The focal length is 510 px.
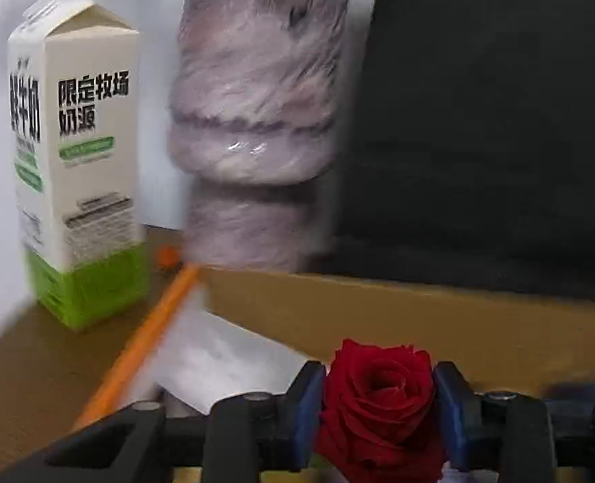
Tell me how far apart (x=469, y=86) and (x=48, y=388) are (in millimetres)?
330

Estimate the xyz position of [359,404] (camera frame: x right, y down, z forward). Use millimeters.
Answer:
(15, 43, 127)

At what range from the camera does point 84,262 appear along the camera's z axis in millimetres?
326

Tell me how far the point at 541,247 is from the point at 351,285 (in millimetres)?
150

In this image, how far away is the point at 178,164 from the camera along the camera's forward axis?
371mm

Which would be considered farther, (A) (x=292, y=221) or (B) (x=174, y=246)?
(B) (x=174, y=246)

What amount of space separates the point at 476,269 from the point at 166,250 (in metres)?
0.261

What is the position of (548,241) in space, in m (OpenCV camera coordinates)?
(0.177, -0.001, 0.330)

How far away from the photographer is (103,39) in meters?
0.279

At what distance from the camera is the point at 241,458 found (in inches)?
3.09

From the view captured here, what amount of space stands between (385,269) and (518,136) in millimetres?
134

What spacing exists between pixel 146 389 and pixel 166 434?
136 millimetres

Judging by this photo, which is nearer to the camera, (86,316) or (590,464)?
(590,464)

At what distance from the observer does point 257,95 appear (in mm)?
329

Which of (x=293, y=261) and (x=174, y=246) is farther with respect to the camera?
(x=174, y=246)

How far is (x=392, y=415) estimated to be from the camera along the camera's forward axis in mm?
124

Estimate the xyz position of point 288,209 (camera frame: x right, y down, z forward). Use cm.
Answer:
(-0.7, -2.5, 38.9)

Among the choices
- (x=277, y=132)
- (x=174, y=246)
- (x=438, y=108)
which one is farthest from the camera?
(x=174, y=246)

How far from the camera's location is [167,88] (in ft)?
1.524

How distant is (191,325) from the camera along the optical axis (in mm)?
276

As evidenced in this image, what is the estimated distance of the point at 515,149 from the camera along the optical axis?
1.032ft

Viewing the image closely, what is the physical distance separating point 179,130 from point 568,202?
0.282 metres

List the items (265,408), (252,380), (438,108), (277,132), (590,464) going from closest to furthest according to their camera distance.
(590,464) < (265,408) < (252,380) < (438,108) < (277,132)
